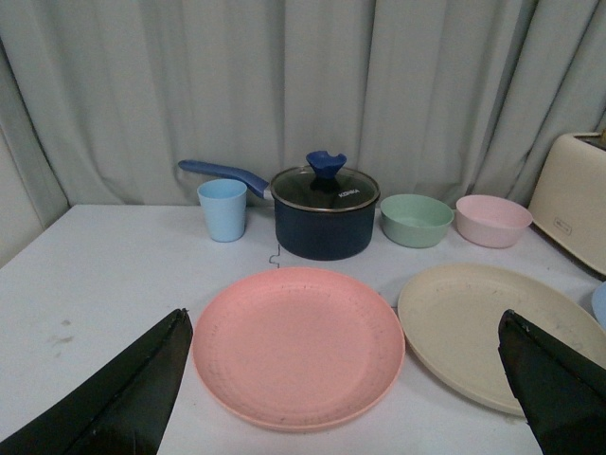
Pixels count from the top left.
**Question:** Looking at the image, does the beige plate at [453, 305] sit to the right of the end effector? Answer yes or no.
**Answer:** yes

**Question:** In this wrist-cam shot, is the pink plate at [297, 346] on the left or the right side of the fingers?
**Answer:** left

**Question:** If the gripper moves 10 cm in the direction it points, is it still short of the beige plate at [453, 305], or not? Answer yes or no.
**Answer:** yes

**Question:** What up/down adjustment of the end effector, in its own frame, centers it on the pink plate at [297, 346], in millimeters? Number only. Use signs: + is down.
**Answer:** 257

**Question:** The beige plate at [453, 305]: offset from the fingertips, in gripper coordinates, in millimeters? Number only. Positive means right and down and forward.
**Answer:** 183, 250, 291

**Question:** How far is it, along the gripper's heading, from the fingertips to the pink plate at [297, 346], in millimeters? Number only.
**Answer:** 231

